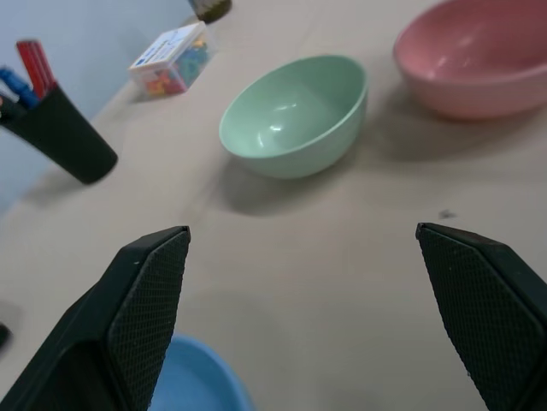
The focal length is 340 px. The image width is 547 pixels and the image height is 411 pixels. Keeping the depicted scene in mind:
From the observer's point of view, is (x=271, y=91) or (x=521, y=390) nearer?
(x=521, y=390)

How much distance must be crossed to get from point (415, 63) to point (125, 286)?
1.009ft

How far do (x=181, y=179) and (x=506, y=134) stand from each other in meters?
0.303

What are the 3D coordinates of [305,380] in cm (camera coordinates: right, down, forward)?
(1.8, 9.7, 18.8)

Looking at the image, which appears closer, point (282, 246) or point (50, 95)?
point (282, 246)

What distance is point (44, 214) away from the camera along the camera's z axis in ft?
1.511

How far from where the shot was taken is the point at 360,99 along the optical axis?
24.3 cm

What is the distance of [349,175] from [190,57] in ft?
1.243

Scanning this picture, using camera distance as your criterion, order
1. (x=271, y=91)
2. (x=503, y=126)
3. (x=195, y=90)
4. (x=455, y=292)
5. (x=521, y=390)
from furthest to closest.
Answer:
(x=195, y=90)
(x=271, y=91)
(x=503, y=126)
(x=455, y=292)
(x=521, y=390)

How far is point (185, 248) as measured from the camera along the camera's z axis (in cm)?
9.9

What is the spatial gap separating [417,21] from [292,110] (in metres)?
0.132

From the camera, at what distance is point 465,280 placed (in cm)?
7.7

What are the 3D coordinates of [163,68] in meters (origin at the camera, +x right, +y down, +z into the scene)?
(-0.166, -0.211, 0.508)

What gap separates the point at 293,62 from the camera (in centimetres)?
31.9

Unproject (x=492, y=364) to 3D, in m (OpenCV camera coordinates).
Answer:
(0.045, 0.032, 0.068)

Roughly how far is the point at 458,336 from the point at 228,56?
547 mm

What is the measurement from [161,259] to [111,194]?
0.386 metres

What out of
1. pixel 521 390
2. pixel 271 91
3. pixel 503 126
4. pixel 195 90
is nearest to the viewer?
pixel 521 390

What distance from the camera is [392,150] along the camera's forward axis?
272 millimetres

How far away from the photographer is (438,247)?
9.1 cm

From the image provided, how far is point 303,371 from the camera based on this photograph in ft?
0.630

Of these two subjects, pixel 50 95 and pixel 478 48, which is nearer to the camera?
pixel 478 48

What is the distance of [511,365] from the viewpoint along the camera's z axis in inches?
2.46
